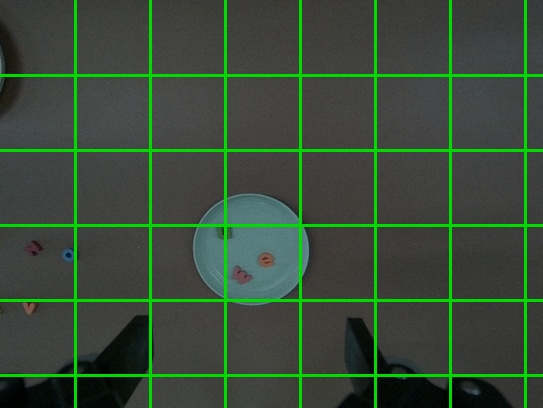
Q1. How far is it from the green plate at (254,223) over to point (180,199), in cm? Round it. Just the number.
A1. 14

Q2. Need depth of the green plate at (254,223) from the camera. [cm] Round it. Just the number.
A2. 57

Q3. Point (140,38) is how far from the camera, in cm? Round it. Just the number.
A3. 53

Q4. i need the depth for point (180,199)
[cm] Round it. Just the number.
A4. 58

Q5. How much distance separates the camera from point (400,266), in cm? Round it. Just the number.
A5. 57

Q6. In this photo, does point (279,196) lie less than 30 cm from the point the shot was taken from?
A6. No.

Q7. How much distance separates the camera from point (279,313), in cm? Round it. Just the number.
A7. 60

